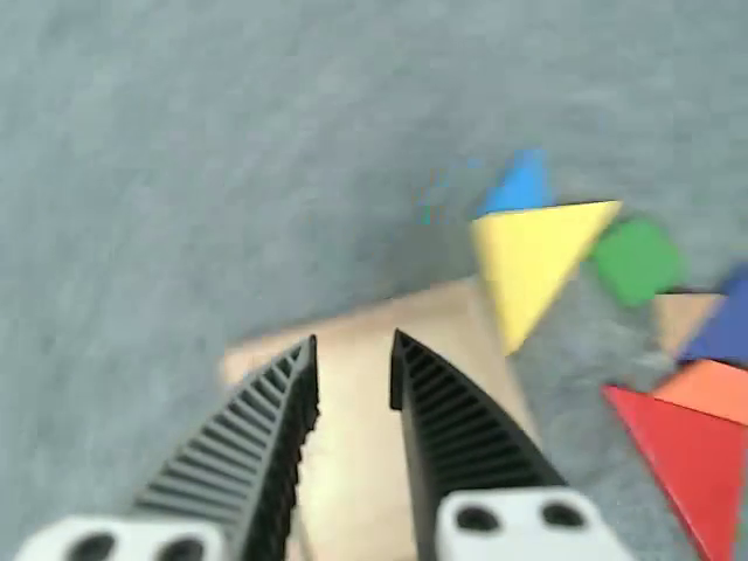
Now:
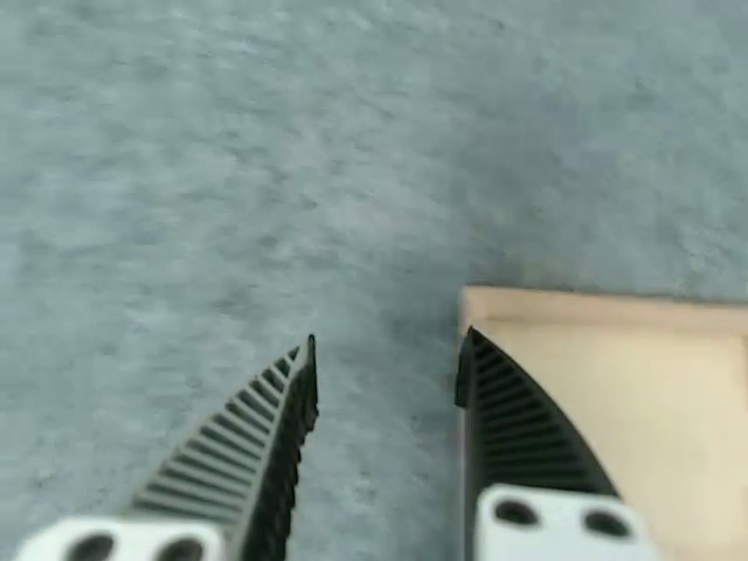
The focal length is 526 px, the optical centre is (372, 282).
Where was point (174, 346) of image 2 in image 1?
[6, 485]
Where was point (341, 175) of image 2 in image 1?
[98, 297]
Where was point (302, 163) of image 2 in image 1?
[62, 299]
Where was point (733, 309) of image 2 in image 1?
[444, 285]
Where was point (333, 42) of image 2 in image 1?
[57, 190]
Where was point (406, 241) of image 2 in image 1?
[169, 330]
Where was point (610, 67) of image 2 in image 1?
[295, 126]
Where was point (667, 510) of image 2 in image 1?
hidden
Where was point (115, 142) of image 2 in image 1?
out of view
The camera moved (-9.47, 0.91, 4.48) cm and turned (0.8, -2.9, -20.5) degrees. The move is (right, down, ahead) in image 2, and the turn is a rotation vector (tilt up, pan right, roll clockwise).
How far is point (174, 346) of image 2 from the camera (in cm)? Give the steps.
In image 1: (6, 485)
Lens distortion: small
With the camera's turn undone = (6, 485) rotated by (-0.8, 2.9, 20.5) degrees = (-4, 354)
Disparity in x = -4 - 174 = -178 px
Pixels from centre = -4 - 372 = -376 px
Depth = (focal length * move right - pixels from centre * move ahead) / disparity = (526 * (-9.47) - (-376) * 4.48) / (-178) = (-4981.22 - (-1684.48)) / (-178) = -3296.74 / (-178) = 18.5 cm
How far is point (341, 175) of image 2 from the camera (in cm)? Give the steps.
In image 1: (98, 297)
Lens distortion: small
With the camera's turn undone = (98, 297) rotated by (-0.8, 2.9, 20.5) degrees = (141, 214)
Disparity in x = 141 - 341 = -200 px
Pixels from centre = 141 - 372 = -231 px
Depth = (focal length * move right - pixels from centre * move ahead) / disparity = (526 * (-9.47) - (-231) * 4.48) / (-200) = (-4981.22 - (-1034.88)) / (-200) = -3946.34 / (-200) = 19.7 cm
